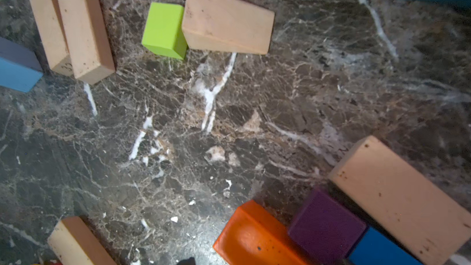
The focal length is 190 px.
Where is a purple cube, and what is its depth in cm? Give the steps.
Location: (326, 230)
Edge pixels: (307, 252), (343, 206)
Apparent size = sqrt((343 - 307)^2 + (252 - 206)^2) = 58 px
Real size ≈ 3.0 cm
Depth = focal length * real size / apparent size = 190 * 3.0 / 58 = 9.8 cm
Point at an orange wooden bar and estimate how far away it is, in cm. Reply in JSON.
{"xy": [255, 245], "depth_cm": 11.1}
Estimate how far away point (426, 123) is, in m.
0.115
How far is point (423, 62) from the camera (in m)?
0.117
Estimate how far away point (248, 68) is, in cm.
14.3
